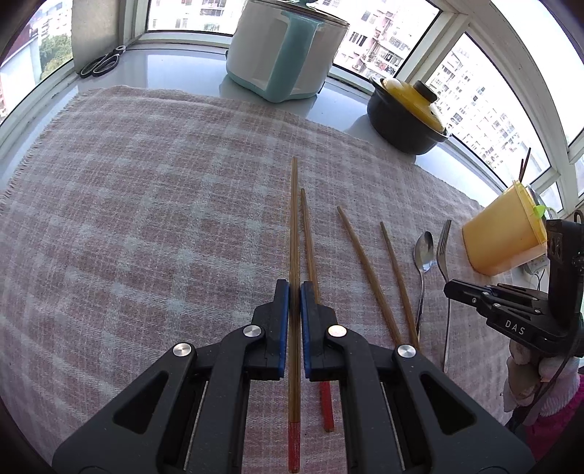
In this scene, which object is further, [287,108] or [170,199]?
[287,108]

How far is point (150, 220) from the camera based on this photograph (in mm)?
157

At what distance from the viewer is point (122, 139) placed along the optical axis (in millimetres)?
180

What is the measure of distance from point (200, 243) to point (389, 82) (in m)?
0.385

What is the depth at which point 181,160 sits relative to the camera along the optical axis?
0.193m

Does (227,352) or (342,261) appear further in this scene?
(342,261)

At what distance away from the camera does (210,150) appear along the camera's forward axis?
21.0 centimetres

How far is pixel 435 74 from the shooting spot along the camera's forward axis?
1.242 feet

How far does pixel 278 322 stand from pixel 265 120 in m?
0.250

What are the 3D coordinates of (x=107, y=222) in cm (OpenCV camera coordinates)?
(-15.5, -0.6, 14.1)

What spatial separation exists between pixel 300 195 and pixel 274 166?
4.3 cm

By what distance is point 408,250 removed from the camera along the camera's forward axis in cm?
23.9

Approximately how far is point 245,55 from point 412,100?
0.267m

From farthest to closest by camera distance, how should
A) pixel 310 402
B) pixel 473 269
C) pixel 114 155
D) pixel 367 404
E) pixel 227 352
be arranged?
pixel 473 269 > pixel 114 155 > pixel 310 402 > pixel 227 352 > pixel 367 404

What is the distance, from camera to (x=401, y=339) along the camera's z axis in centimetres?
17.9

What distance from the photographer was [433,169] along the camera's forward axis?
0.376 metres

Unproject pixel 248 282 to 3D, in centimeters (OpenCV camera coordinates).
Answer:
(-3.3, 3.9, 16.4)

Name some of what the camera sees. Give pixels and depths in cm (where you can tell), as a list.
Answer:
- fork [444, 248]
- red-tipped wooden chopstick [294, 226]
- checked cloth [146, 204]: 16.2 cm
